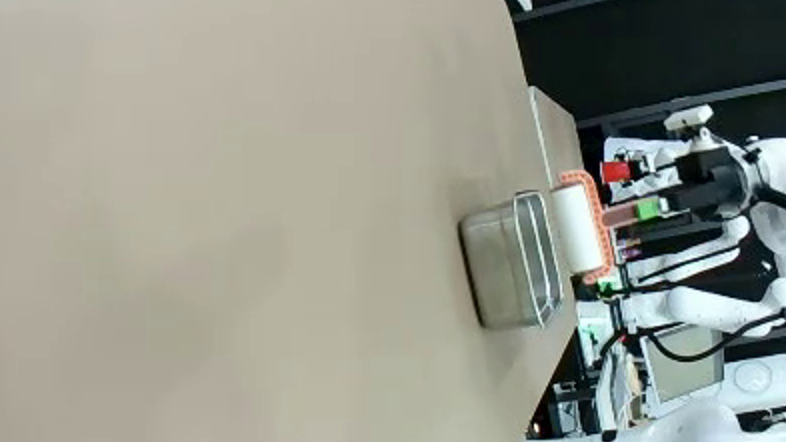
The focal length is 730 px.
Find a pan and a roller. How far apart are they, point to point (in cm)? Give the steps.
Pan: pixel (515, 261), depth ≈ 62.7 cm
Roller: pixel (575, 231), depth ≈ 83.5 cm
Offset across the image ≈ 8.9 cm
Depth offset = 83.5 - 62.7 = 20.8 cm
Distance = √(offset across the image² + depth offset²) = √(8.9² + 20.8²) = 22.6 cm
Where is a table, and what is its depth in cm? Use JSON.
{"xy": [161, 213], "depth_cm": 25.9}
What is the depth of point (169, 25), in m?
0.28
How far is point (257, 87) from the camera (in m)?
0.34
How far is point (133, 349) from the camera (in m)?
0.23
